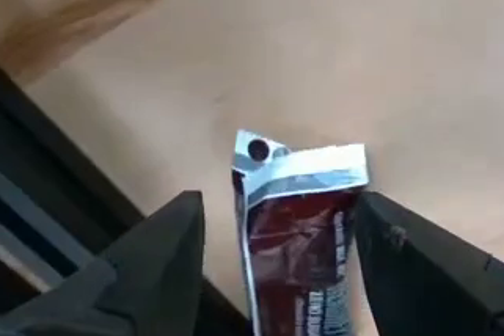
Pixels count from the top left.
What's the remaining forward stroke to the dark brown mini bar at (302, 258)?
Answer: 0.5 cm
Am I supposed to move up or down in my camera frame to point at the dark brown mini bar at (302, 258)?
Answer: Down
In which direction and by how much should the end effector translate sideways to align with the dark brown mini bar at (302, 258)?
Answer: Right by 0.5 cm
